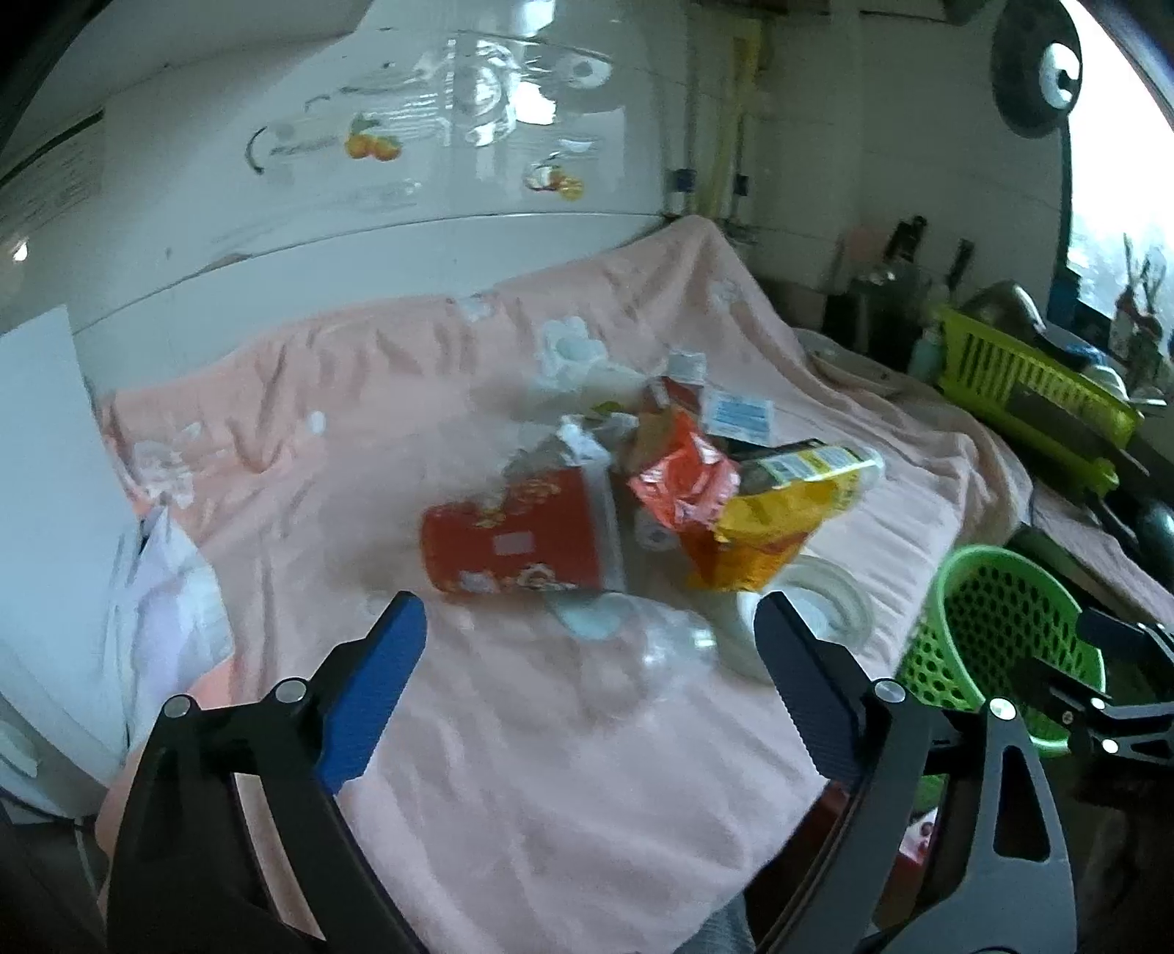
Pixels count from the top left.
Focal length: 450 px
With an aperture of 2.9 cm, is the gripper wide enough for the red paper cup? Return a boolean.
=> false
Given the red paper cup, is the pink cloth at (x=515, y=823) down or up from it in the picture?
=> down
The red paper cup stays put while the pink cloth at (x=515, y=823) is moved to it. Is that move closer to the camera or farther from the camera?
=> farther
